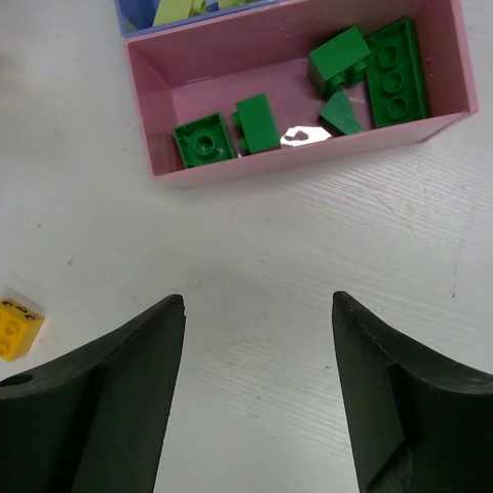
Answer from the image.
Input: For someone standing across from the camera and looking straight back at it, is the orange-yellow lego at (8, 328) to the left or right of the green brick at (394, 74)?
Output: Right.
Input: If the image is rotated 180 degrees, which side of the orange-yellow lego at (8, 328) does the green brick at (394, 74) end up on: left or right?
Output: Left.
